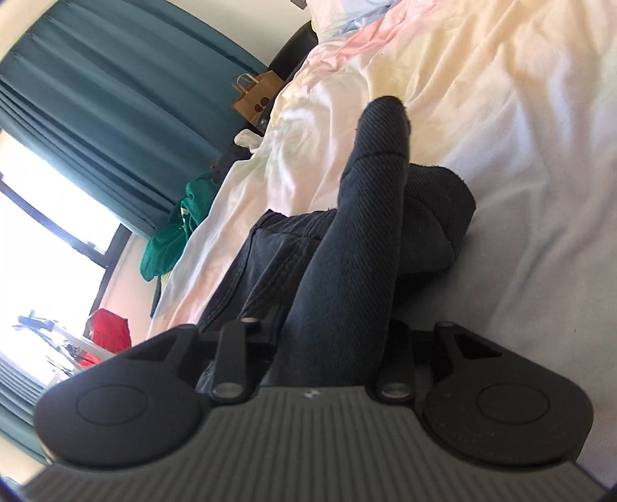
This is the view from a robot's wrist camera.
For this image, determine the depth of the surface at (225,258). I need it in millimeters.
The camera is 356 millimeters from the surface at (225,258).

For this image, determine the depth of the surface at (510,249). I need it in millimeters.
The camera is 95 millimeters from the surface at (510,249).

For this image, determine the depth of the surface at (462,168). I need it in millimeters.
The camera is 137 millimeters from the surface at (462,168).

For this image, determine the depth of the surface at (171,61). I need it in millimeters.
The camera is 1332 millimeters from the surface at (171,61).

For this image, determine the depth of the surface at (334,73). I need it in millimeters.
The camera is 428 millimeters from the surface at (334,73).

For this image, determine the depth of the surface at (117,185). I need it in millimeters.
The camera is 1216 millimeters from the surface at (117,185).

